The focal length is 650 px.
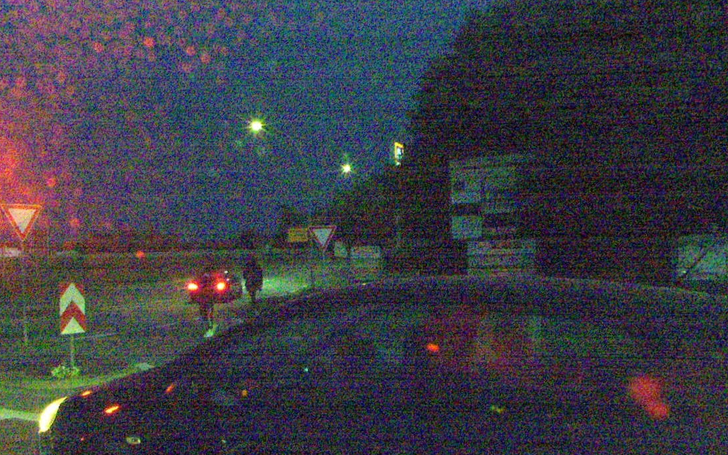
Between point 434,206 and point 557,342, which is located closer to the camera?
point 557,342

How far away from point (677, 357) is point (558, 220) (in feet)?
66.7

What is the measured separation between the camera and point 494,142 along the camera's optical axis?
2638cm

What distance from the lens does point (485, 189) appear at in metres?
26.1

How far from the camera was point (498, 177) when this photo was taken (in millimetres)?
25910

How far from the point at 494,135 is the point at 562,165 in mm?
5214

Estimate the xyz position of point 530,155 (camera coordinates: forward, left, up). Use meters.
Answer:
(25.38, -6.00, 2.50)

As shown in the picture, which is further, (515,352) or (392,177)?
(392,177)

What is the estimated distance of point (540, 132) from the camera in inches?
1022

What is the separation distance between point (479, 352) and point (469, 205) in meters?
28.8

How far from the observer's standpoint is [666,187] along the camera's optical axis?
72.9ft

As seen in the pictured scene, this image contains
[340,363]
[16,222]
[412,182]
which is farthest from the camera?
[412,182]

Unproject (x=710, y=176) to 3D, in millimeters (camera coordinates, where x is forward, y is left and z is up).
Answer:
(18541, -8862, 1218)

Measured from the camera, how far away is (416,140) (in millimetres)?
27394

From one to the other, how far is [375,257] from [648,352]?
26.3m

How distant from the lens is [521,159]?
2561 cm

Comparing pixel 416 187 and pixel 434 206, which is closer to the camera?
pixel 416 187

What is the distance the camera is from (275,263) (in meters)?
69.7

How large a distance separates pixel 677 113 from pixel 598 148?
2.96m

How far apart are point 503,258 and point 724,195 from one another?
7.15 m

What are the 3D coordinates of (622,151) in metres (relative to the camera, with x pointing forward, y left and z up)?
(19.98, -7.22, 2.03)

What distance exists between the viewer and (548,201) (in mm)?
22540

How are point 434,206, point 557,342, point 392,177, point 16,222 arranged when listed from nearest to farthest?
1. point 557,342
2. point 16,222
3. point 392,177
4. point 434,206
